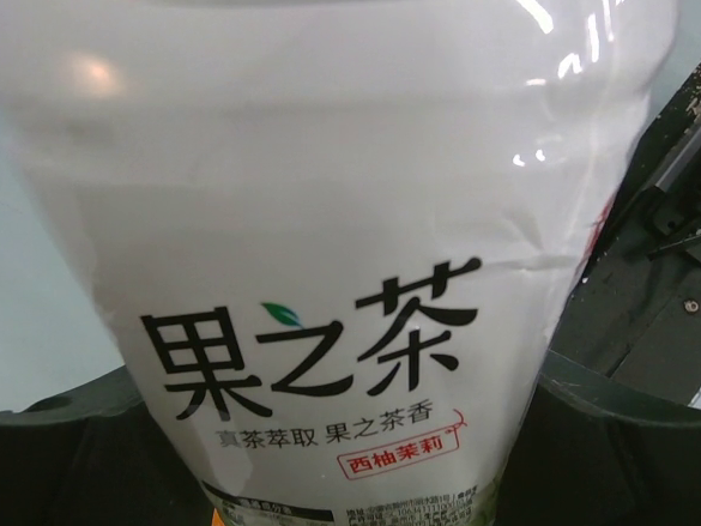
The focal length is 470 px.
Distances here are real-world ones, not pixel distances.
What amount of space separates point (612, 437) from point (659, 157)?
0.408 meters

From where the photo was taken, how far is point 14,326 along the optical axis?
0.376m

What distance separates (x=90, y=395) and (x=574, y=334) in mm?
350

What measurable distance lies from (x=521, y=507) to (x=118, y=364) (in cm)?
35.0

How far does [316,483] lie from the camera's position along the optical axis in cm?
6.9

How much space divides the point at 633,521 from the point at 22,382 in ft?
1.415

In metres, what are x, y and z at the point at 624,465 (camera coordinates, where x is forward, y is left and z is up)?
(0.058, -0.035, -0.026)

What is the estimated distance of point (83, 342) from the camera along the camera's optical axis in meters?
0.372

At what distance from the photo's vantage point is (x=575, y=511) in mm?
72

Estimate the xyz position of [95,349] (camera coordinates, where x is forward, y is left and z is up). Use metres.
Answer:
(0.371, 0.201, -0.068)

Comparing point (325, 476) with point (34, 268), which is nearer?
point (325, 476)

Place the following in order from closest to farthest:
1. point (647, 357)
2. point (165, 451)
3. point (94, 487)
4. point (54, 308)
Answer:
point (94, 487) → point (165, 451) → point (647, 357) → point (54, 308)

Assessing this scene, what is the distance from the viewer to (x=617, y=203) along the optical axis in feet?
1.236

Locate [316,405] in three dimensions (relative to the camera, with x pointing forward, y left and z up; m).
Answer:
(0.063, 0.004, -0.019)

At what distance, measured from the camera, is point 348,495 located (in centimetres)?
7.0

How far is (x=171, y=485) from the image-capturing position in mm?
90

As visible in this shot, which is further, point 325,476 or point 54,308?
point 54,308

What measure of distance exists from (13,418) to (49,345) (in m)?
0.357

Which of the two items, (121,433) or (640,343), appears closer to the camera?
(121,433)

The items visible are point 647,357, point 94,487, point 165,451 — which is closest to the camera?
point 94,487

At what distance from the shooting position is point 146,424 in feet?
0.260

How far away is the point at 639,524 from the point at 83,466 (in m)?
0.074

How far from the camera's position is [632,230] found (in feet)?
1.192
